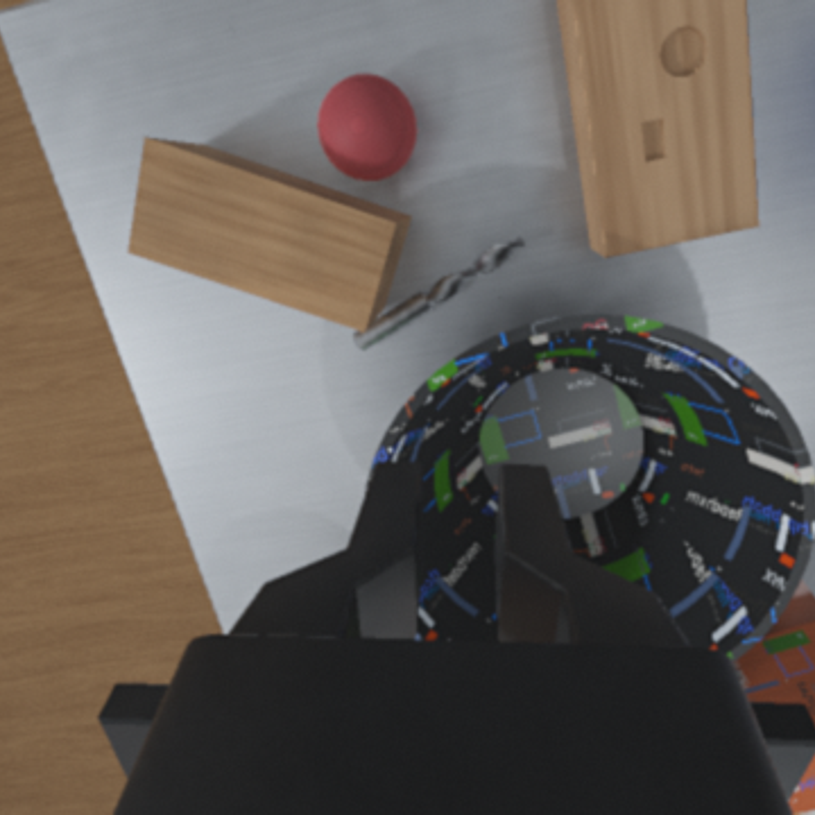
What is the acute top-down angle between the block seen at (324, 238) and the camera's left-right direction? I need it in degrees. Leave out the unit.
17
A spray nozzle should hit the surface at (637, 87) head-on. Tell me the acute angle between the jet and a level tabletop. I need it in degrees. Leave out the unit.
90
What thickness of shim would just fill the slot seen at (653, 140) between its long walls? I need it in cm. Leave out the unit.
0.6
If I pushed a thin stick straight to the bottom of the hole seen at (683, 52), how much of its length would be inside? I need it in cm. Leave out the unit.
0.3
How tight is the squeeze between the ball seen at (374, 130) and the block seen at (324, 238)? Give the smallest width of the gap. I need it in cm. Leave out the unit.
0.7
